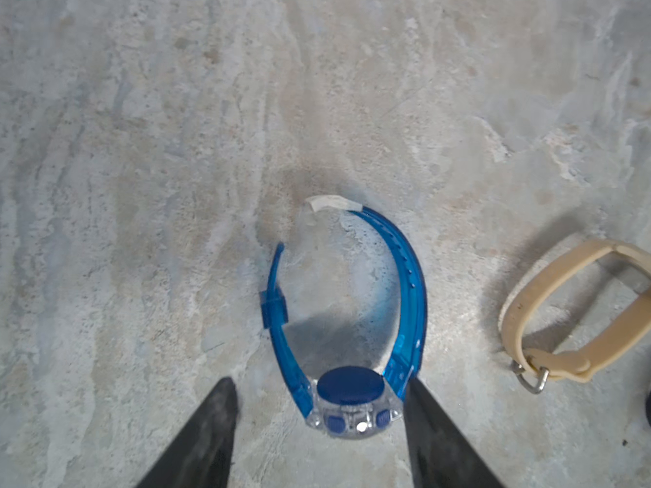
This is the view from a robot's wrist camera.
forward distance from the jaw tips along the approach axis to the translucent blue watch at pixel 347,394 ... 2.3 cm
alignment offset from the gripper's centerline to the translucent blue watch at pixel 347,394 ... right by 1.1 cm, then down by 3.5 cm
